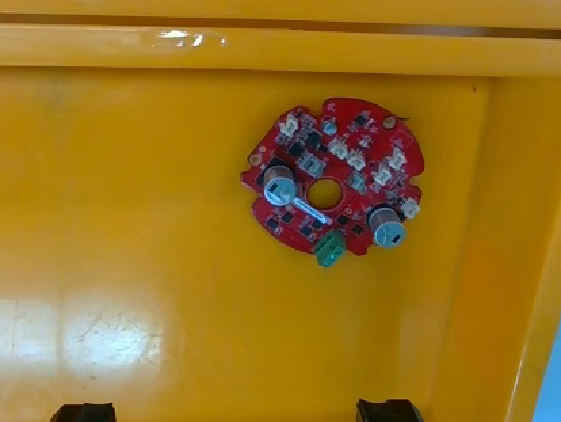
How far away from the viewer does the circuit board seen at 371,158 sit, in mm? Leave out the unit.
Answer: 273
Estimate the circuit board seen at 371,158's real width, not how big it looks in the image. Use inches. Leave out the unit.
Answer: 3.5
